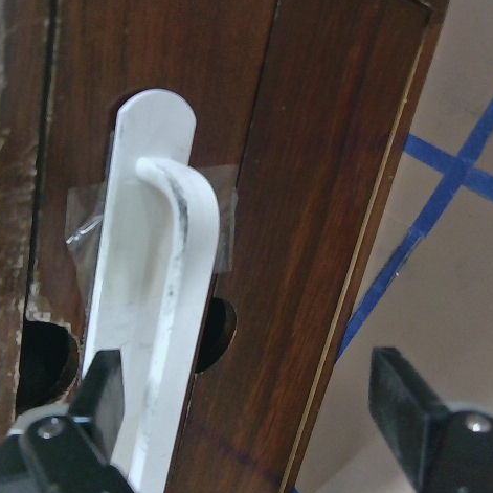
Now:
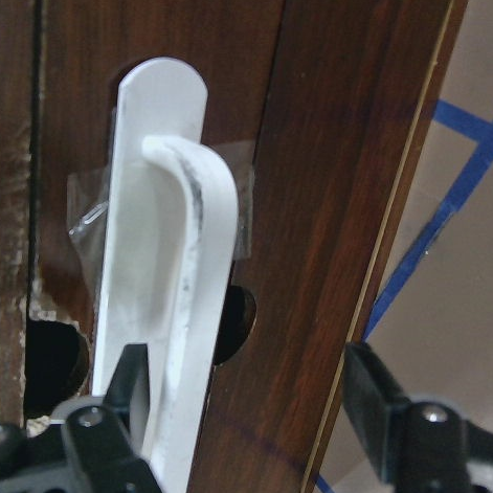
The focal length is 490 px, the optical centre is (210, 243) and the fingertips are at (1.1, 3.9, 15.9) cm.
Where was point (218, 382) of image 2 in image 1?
[198, 389]
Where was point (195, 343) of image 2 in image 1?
[178, 344]
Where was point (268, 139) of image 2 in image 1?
[250, 164]
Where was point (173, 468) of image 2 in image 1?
[153, 463]
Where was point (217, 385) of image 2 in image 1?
[197, 393]
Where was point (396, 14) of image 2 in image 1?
[369, 56]
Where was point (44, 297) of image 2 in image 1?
[40, 299]
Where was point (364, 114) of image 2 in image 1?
[340, 144]
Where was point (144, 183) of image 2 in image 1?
[136, 199]
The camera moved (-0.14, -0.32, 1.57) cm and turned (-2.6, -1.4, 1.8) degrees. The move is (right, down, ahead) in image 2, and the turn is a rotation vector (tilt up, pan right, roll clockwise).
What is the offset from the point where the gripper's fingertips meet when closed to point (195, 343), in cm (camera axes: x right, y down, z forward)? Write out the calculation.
Same point in image 1: (178, 344)
Lens distortion: small
Corrected for the turn = (178, 344) rotated by (2.6, 1.4, -1.8) degrees = (193, 322)
Disparity in y = 322 - 343 = -21 px
Pixels from centre = 322 - 243 = 79 px
Depth = (focal length * move down - pixels from centre * move ahead) / disparity = (490 * (-0.32) - 79 * 1.57) / (-21) = (-156.8 - 124.03) / (-21) = -280.83 / (-21) = 13.4 cm
Right of the camera = (x - centre x) * depth / focal length = (195 - 210) * 13.4 / 490 = -0.4 cm
Down from the camera = (y - centre y) * depth / focal length = (343 - 243) * 13.4 / 490 = 2.7 cm
From the fingertips = (right, down, depth) - fingertips = (-0.4, 2.7, 13.4) - (1.1, 3.9, 15.9) = (-1.5, -1.2, -2.5) cm
Would closing now pinch that exact spot? maybe
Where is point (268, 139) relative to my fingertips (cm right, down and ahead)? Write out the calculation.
Same point in image 1: (250, 164)
Lens distortion: small
Corrected for the turn = (250, 164) rotated by (2.6, 1.4, -1.8) degrees = (260, 139)
Disparity in x = 260 - 268 = -8 px, too small to triangulate
Depth by eye ≈ 17.6 cm
Right of the camera = (x - centre x) * depth / focal length = (268 - 210) * 17.6 / 490 = 2.1 cm
Down from the camera = (y - centre y) * depth / focal length = (139 - 243) * 17.6 / 490 = -3.7 cm
From the fingertips = (right, down, depth) - fingertips = (2.1, -3.7, 17.6) - (1.1, 3.9, 15.9) = (1.0, -7.6, 1.7) cm
Would closing now pinch that exact spot? no
